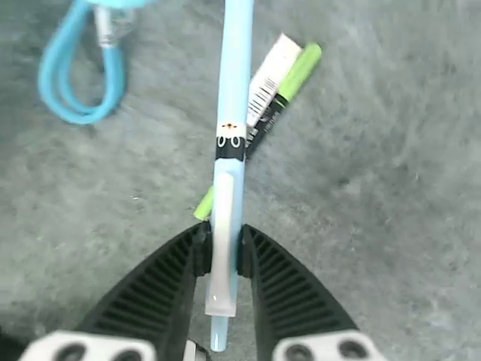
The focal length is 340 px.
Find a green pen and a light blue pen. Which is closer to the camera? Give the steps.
Green pen: pixel (300, 67), depth ≈ 22.2 cm
Light blue pen: pixel (234, 113), depth ≈ 13.9 cm
Comparison: 13.9 < 22.2
Closer: light blue pen
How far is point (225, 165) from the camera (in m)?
0.14
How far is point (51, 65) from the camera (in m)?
0.21
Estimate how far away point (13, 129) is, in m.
0.22
